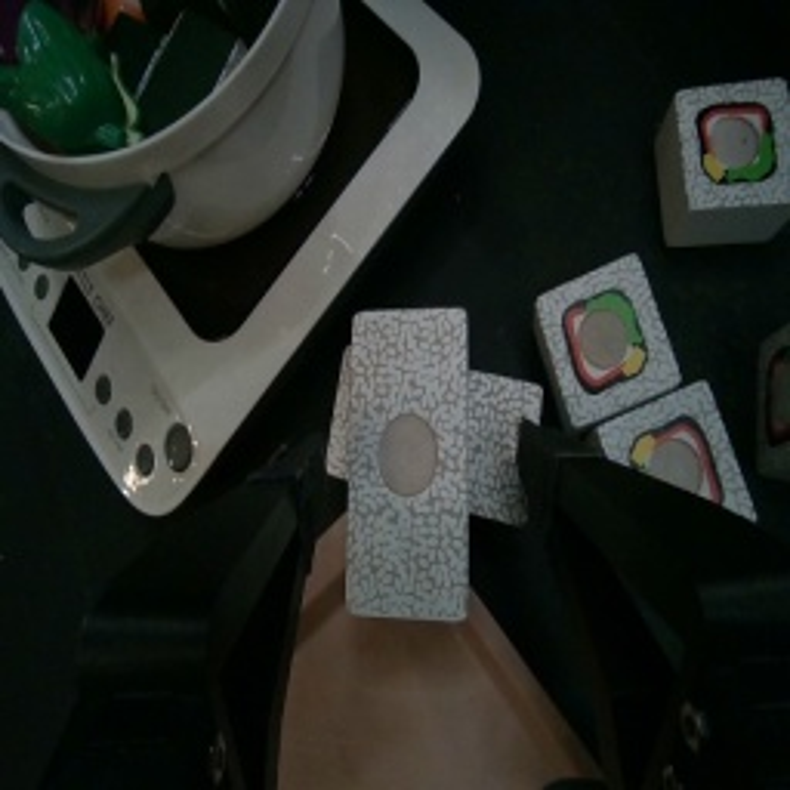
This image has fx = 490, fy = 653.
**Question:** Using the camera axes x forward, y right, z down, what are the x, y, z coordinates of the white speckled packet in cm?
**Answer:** (15.4, 0.5, 1.7)

